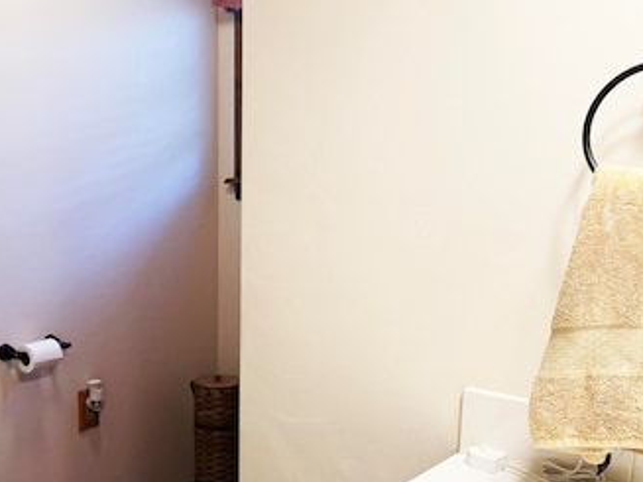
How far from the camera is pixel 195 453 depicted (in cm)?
332

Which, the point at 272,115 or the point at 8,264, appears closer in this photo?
the point at 272,115

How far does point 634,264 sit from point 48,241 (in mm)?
1980

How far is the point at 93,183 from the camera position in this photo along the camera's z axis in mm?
2888

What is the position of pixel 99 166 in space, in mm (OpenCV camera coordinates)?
(-737, -247, 2903)

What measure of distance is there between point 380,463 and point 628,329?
56 centimetres

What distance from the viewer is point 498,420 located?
147 centimetres

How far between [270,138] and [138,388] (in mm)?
1739

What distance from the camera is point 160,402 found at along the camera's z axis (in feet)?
10.7

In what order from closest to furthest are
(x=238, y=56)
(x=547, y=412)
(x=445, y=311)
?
(x=547, y=412)
(x=445, y=311)
(x=238, y=56)

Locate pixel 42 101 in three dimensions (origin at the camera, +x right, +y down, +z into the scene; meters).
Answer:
(-0.86, -0.43, 2.70)

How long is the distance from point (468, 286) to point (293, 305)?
0.36 meters

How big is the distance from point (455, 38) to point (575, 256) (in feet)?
1.41

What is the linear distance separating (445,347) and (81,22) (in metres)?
1.83

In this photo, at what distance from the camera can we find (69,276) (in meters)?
2.82

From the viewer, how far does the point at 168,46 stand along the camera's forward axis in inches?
124

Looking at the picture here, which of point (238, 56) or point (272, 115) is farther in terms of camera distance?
point (238, 56)

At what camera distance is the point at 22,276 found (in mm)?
2666

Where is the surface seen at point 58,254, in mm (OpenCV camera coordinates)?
(-845, 42, 2773)

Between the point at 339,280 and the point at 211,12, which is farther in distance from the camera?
the point at 211,12

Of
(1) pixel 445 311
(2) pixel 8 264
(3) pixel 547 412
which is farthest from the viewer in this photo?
(2) pixel 8 264

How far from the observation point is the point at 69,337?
2845 mm

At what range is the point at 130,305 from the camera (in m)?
3.07
